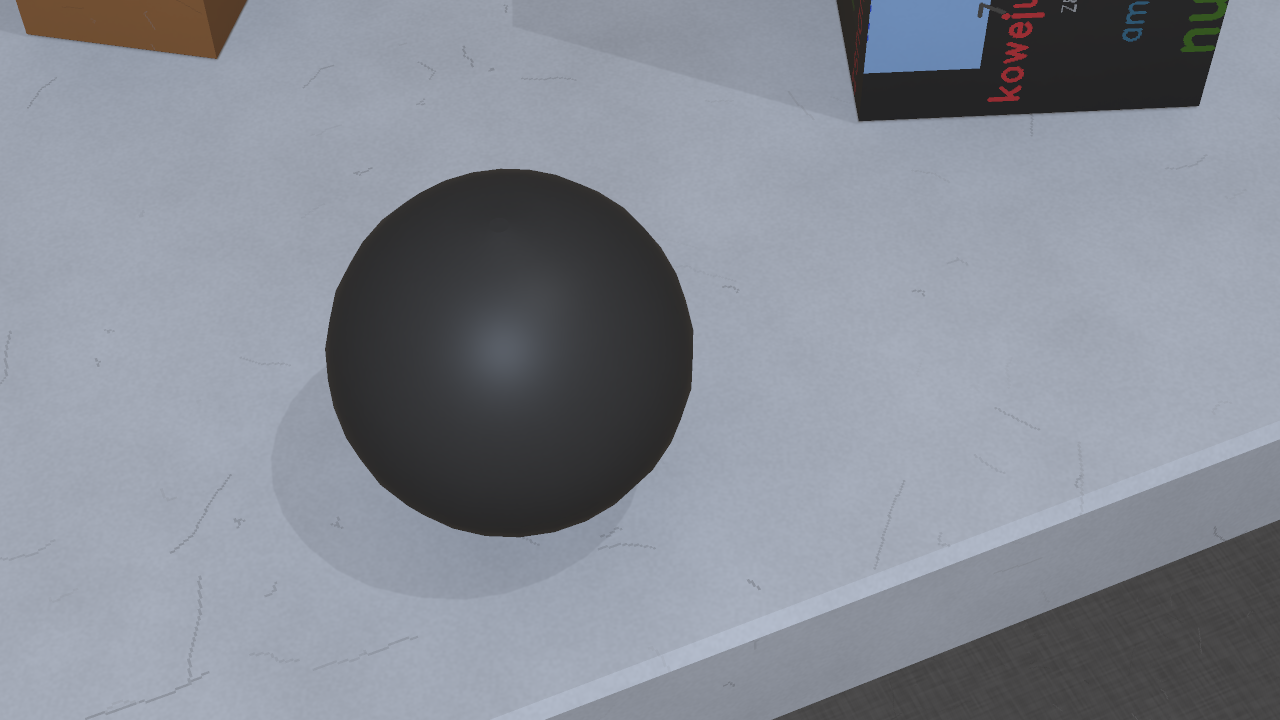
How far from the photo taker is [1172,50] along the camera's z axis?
34.0 cm

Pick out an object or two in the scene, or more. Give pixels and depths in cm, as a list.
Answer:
- ball (509, 353): 25.4 cm

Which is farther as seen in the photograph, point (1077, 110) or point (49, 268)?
point (1077, 110)

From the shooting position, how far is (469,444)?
25.7cm

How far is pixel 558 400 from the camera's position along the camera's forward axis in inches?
10.08

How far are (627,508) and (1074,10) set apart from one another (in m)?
0.118

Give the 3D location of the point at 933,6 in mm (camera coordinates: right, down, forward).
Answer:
(50, -60, 329)

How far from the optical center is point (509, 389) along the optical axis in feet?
0.835

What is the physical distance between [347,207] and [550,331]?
0.307ft

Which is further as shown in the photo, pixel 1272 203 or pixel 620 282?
pixel 1272 203

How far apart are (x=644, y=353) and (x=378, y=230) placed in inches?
1.65

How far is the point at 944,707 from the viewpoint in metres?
1.326

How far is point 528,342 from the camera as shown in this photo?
25.4 centimetres

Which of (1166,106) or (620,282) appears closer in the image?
(620,282)

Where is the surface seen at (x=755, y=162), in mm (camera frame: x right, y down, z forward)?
(20, -35, 343)

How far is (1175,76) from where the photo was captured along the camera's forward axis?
1.130 ft

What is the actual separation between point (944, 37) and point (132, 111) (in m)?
0.147

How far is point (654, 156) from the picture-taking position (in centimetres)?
34.5
